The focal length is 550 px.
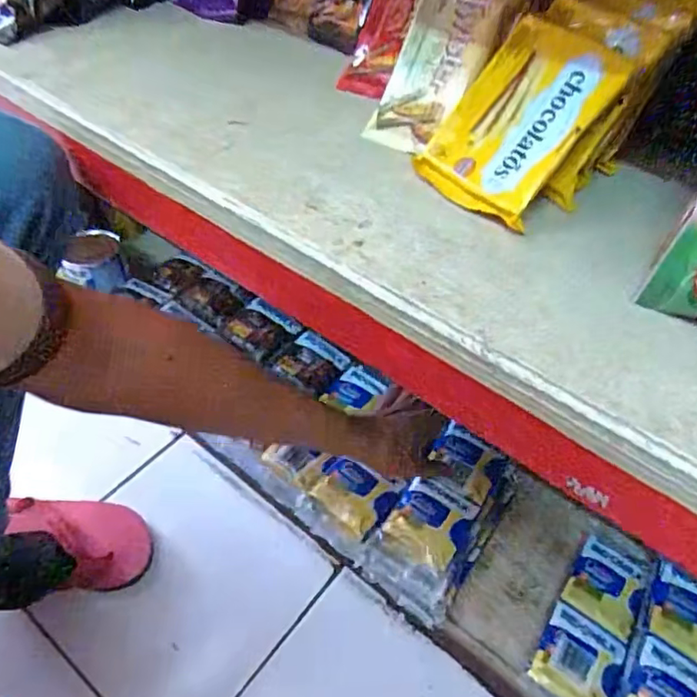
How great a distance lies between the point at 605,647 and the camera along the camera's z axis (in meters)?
0.545

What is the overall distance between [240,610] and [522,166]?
0.597m

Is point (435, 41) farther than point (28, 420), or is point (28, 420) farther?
point (28, 420)

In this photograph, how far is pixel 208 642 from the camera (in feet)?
2.175

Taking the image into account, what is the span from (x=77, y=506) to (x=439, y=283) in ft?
2.043

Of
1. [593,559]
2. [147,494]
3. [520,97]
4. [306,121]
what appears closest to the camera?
[520,97]

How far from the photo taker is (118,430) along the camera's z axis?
2.677 feet

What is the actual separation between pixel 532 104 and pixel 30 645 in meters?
0.719

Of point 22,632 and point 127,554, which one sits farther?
point 127,554

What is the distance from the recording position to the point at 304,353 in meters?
0.731

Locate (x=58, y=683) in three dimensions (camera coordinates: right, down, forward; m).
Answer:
(-0.300, 0.349, 0.621)

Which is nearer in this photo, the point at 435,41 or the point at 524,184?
the point at 524,184

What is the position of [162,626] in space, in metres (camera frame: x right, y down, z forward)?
(-0.211, 0.319, 0.672)

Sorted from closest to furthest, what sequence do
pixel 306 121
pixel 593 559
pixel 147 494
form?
pixel 306 121, pixel 593 559, pixel 147 494

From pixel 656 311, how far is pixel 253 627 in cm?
58.4

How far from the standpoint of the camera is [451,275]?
31.9 centimetres

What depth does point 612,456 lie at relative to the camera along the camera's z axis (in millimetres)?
253

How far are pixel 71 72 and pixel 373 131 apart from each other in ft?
0.899

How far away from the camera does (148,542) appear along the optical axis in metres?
0.725

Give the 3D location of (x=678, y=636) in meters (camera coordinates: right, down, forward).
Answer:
(0.314, 0.273, 0.508)

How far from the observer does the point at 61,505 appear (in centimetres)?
73.8

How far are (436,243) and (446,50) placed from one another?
0.518 feet

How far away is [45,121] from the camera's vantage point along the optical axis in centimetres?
44.2
